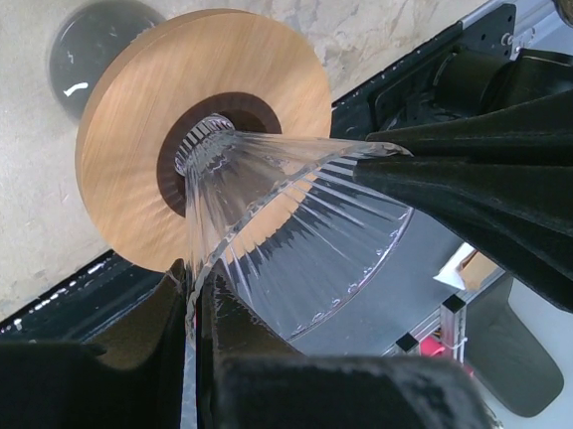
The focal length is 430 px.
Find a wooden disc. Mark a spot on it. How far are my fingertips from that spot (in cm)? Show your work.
Where the fingertips would meet: pixel (201, 267), depth: about 14.8 cm
Wooden disc: pixel (222, 62), depth: about 16.2 cm
Forward = object depth - fingertip depth = 16.2 - 14.8 = 1.4 cm
Right of the fingertips: about 0.7 cm
Down from the fingertips: about -7.5 cm
Total distance = sqrt(forward^2 + right^2 + down^2) = sqrt(1.4^2 + 0.7^2 + (-7.5)^2) = 7.7 cm
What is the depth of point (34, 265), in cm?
32.9
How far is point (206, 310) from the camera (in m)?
0.098
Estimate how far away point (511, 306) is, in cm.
232.0
